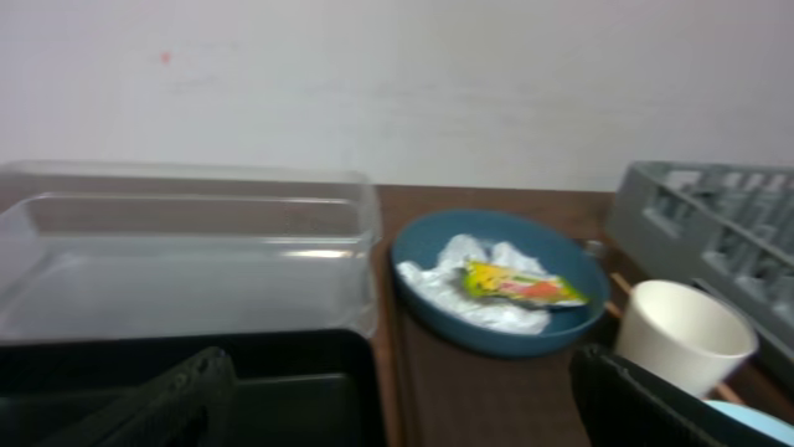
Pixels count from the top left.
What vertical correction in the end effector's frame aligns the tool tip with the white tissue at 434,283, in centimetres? Down 16.1 centimetres.
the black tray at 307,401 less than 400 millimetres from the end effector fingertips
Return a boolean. True
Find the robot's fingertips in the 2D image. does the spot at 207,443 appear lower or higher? Lower.
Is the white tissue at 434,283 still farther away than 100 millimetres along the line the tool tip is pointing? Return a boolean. True
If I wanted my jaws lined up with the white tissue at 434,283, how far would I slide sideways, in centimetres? Right 3.5 centimetres.
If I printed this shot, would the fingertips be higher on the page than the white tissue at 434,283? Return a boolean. False.
